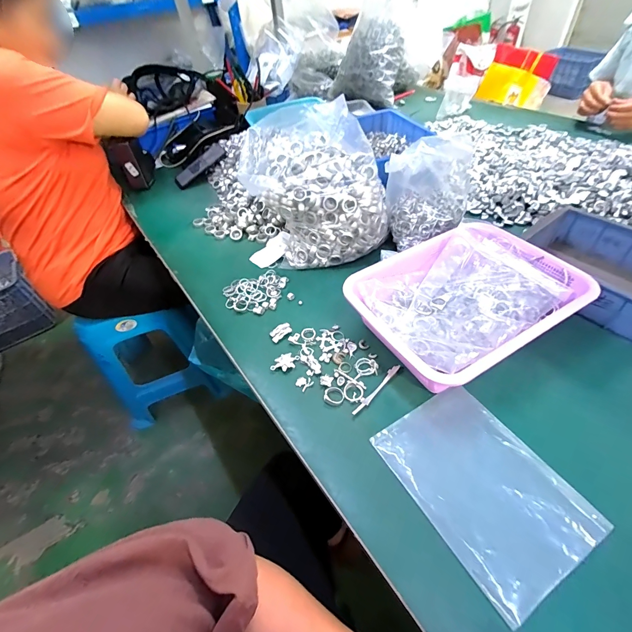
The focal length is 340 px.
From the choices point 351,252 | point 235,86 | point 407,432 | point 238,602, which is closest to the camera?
point 238,602

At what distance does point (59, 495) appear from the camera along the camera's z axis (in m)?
1.096

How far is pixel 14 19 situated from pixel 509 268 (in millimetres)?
1041

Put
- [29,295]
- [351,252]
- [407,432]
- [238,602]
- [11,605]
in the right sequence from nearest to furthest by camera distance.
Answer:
1. [11,605]
2. [238,602]
3. [407,432]
4. [351,252]
5. [29,295]

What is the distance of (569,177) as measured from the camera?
68.7 centimetres

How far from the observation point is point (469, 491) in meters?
0.365

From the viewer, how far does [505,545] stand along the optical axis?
328mm

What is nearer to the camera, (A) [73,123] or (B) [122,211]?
(A) [73,123]

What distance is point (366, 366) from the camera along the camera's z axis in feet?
1.576

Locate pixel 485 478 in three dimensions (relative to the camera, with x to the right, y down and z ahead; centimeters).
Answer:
(18.7, 17.9, 37.0)

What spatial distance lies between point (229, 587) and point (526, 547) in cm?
28.0

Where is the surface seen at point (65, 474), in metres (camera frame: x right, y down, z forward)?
(-0.853, 0.538, 1.141)

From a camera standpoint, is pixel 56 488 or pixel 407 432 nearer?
pixel 407 432

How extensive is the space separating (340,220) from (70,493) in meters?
1.243

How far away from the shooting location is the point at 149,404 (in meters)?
1.180

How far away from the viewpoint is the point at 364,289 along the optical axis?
50.6 centimetres

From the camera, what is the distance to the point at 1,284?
164.0 centimetres

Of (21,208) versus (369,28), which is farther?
(369,28)

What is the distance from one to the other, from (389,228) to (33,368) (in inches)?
67.38

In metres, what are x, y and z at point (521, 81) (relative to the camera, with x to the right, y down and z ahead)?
(0.994, -1.135, 1.626)

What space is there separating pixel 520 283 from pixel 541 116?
886 millimetres

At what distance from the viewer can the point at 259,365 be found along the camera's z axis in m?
0.500

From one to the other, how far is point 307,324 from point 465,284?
253mm
